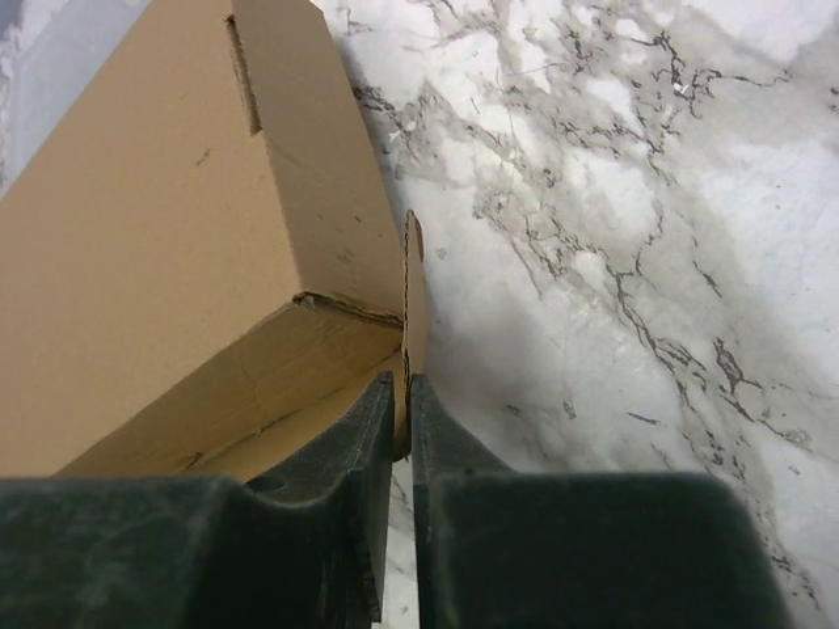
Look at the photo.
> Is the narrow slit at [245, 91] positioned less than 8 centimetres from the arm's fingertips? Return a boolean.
False
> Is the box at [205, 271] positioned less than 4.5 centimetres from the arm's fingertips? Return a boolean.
False
